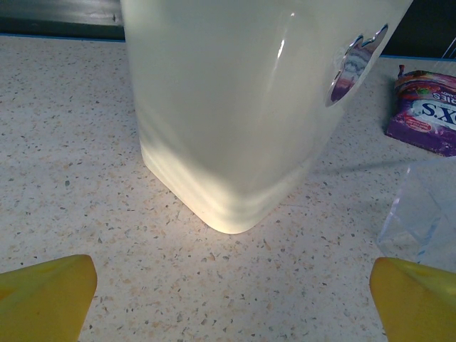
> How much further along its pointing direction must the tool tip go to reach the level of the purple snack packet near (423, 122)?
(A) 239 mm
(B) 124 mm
(A)
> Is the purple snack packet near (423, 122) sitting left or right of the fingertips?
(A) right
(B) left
(A)
